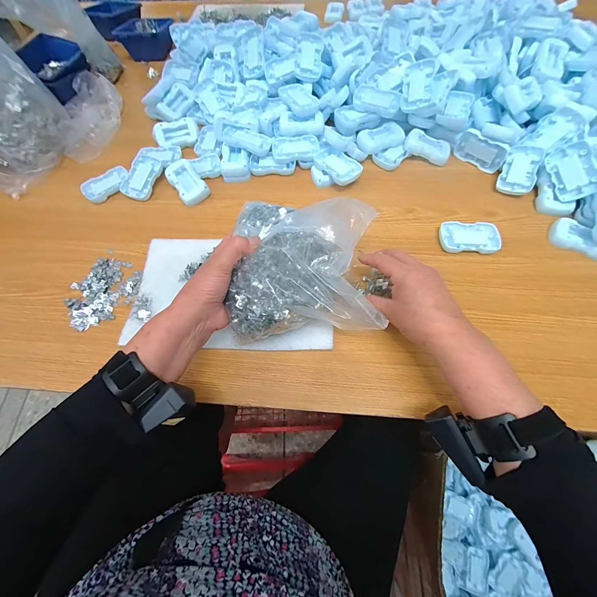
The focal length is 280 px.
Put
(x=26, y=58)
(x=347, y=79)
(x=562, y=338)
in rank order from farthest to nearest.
1. (x=26, y=58)
2. (x=347, y=79)
3. (x=562, y=338)

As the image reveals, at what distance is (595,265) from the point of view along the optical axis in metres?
0.433

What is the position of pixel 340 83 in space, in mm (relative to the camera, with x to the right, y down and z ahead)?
(85, -432, 552)

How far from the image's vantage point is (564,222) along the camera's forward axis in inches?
17.70

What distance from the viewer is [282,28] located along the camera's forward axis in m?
0.581

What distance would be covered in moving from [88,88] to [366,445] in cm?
106.7

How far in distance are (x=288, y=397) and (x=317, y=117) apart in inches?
20.33

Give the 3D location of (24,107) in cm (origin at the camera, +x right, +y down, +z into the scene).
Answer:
(-54.0, -37.6, 54.1)

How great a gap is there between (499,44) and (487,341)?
0.681m

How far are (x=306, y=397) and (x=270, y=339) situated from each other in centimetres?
9.0

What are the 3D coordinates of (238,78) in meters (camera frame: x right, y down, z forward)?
(-0.136, -0.501, 0.627)

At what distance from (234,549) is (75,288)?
17.25 inches

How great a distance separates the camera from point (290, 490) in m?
0.492

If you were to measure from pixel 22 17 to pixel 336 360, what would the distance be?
3.415 feet

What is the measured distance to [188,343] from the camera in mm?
311

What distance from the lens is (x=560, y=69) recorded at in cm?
52.9

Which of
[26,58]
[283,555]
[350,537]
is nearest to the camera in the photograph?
[283,555]

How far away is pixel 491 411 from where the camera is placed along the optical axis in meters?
0.244

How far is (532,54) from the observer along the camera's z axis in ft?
1.814

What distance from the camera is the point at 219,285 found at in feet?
1.017

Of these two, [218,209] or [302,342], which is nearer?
[302,342]

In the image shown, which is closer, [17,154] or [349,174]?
[349,174]

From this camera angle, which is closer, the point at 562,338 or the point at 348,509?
the point at 562,338
